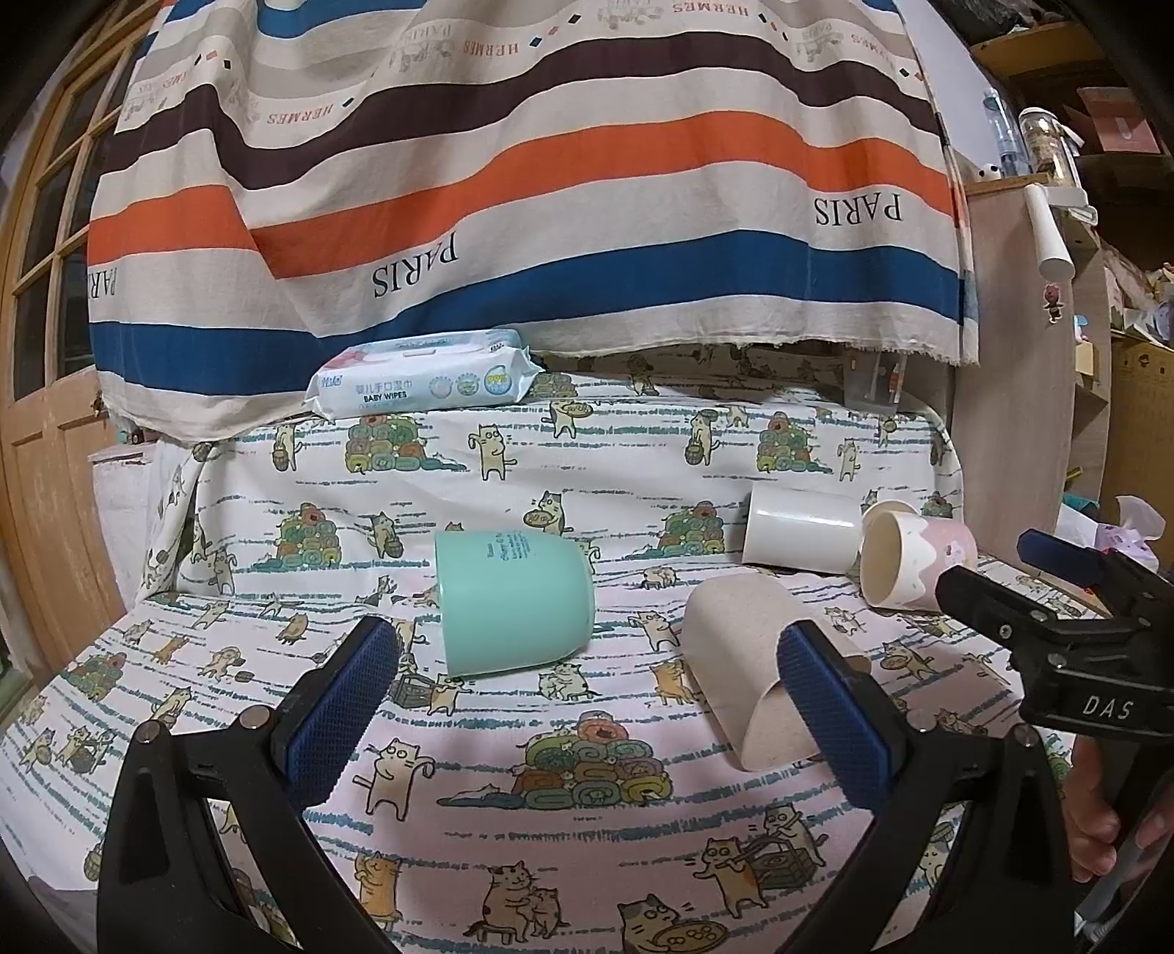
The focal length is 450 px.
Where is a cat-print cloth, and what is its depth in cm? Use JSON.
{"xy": [569, 806], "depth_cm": 17.1}
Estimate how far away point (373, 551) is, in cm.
40.0
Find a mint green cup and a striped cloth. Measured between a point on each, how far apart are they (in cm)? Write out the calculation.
Mint green cup: at (515, 591), depth ≈ 24.1 cm
Striped cloth: at (596, 177), depth ≈ 37.1 cm
Gap in the image plane ≈ 37.0 cm
Depth gap = 37.1 − 24.1 = 13.0 cm
Total distance = √(gap in the image plane² + depth gap²) = √(37.0² + 13.0²) = 39.2 cm
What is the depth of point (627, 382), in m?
0.50
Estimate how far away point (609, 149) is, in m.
0.36
